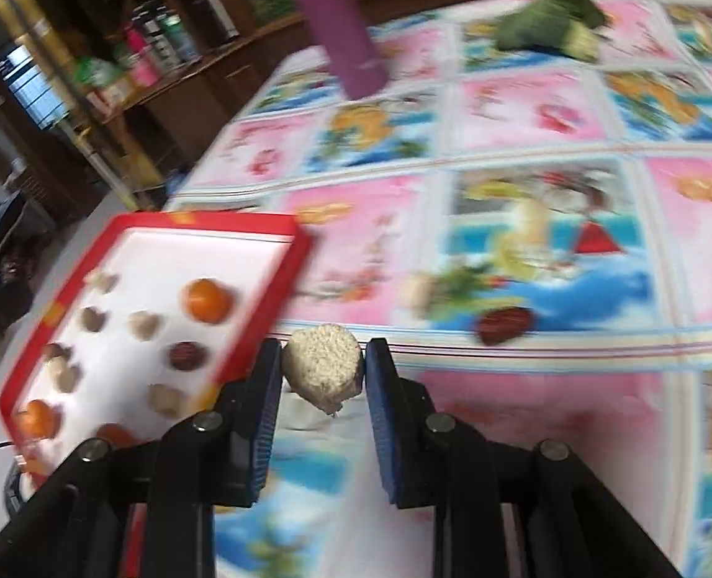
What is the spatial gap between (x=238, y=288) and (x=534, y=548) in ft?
0.812

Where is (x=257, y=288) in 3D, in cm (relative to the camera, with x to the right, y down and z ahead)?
(-6.8, 0.0, 25.8)

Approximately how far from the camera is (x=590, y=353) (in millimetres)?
154

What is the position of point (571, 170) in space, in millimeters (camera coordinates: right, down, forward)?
(147, -75, 218)

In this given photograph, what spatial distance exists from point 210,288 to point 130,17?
2.055m

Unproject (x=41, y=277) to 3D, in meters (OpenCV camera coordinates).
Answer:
(-2.879, -0.035, 2.640)

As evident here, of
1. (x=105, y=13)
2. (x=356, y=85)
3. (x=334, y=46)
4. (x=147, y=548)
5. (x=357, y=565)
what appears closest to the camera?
(x=147, y=548)

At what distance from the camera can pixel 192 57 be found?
131.7cm

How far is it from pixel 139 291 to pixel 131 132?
6.173ft

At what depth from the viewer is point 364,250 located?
0.248 metres

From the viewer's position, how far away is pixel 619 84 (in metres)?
0.249

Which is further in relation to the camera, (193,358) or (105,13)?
(105,13)

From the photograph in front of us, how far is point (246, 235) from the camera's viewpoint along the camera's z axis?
29.0 centimetres

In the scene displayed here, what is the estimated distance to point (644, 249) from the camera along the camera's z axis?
0.167m

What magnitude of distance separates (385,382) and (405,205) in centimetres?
18.7

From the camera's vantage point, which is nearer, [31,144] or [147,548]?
[147,548]

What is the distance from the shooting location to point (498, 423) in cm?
15.4

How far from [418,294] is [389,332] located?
0.089ft

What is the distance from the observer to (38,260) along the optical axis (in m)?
2.961

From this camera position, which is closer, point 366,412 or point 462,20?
point 366,412

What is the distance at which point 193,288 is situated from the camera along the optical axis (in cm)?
23.8

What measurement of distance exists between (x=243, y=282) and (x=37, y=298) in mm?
3355

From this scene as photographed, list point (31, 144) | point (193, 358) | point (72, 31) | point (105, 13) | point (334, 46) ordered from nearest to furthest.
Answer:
1. point (193, 358)
2. point (334, 46)
3. point (72, 31)
4. point (105, 13)
5. point (31, 144)
